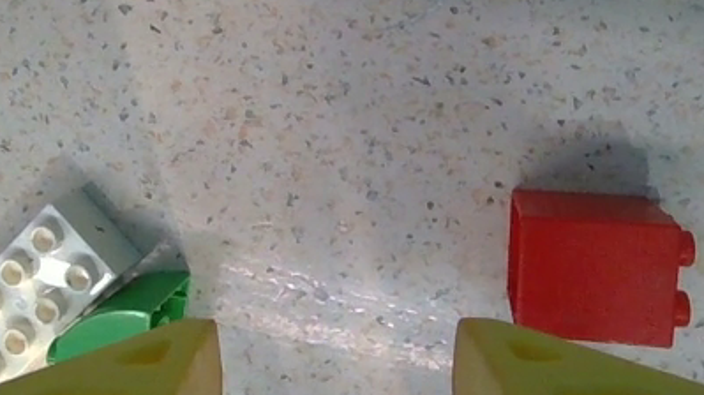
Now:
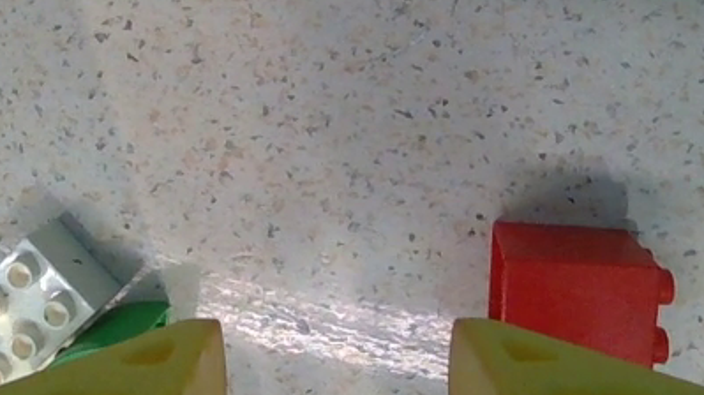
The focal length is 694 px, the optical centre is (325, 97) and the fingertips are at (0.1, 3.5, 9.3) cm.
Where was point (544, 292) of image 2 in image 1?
[563, 261]
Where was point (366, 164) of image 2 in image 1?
[383, 132]
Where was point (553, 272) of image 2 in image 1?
[572, 241]
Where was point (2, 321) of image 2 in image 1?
[27, 286]
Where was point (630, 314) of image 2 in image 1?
[651, 279]
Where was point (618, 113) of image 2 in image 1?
[637, 78]
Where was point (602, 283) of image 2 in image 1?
[622, 250]
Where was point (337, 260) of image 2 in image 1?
[356, 228]
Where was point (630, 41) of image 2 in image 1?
[649, 5]
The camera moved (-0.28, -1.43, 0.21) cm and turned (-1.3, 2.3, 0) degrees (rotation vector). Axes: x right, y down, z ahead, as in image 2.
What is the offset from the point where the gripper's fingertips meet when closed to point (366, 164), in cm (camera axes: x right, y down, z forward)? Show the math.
Same point in image 1: (383, 132)
Lens distortion: small
With the camera's turn undone = (383, 132) rotated by (1.3, -2.3, 0) degrees = (355, 116)
Shift in y = 116 − 164 = -48 px
Pixels from centre = 116 − 97 = 19 px
Depth = (focal length × move down − pixels from centre × move ahead) / shift = (694 × (-1.43) − 19 × 0.21) / (-48) = (-992.42 − 3.99) / (-48) = -996.41 / (-48) = 20.8 cm
Right of the camera = (x − centre x) × depth / focal length = (366 − 325) × 20.8 / 694 = 1.2 cm
Down from the camera = (y − centre y) × depth / focal length = (164 − 97) × 20.8 / 694 = 2.0 cm
From the fingertips = (right, down, depth) − fingertips = (1.2, 2.0, 20.8) − (0.1, 3.5, 9.3) = (1.1, -1.5, 11.5) cm
Would closing now pinch that exact spot? no
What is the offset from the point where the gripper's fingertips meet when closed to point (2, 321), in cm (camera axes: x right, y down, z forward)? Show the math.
Same point in image 1: (27, 286)
Lens distortion: small
With the camera's turn undone = (27, 286) rotated by (1.3, -2.3, 0) degrees = (-5, 272)
Shift in y = 272 − 321 = -49 px
Pixels from centre = 272 − 97 = 175 px
Depth = (focal length × move down − pixels from centre × move ahead) / shift = (694 × (-1.43) − 175 × 0.21) / (-49) = (-992.42 − 36.75) / (-49) = -1029.17 / (-49) = 21.0 cm
Right of the camera ≈ -9.9 cm
Down from the camera ≈ 6.9 cm
From the fingertips = (right, down, depth) − fingertips = (-9.9, 6.9, 21.0) − (0.1, 3.5, 9.3) = (-10.0, 3.4, 11.7) cm
Would closing now pinch that exact spot? no
